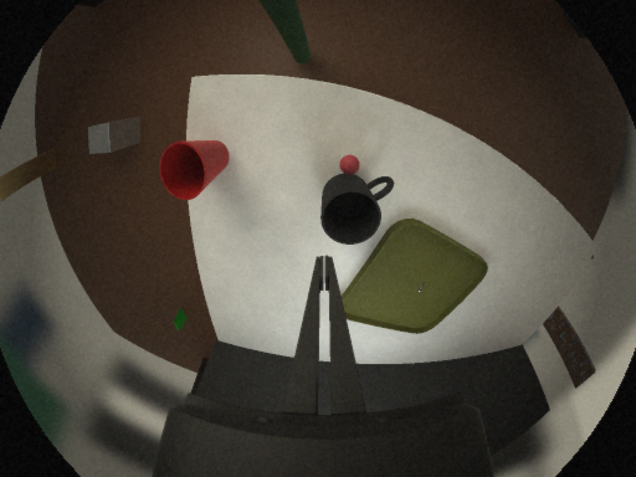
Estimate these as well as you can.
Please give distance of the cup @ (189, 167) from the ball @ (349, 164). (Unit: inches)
10.0
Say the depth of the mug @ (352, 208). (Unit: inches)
13.8
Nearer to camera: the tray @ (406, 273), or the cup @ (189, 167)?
cup
